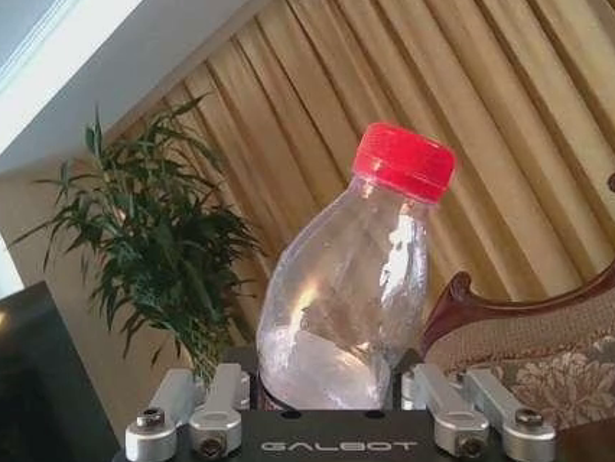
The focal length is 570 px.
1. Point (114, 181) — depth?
2.38 meters.
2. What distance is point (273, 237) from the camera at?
2.85 meters.
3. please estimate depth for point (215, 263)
2.34 meters.
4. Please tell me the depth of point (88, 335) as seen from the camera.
2.81 meters.
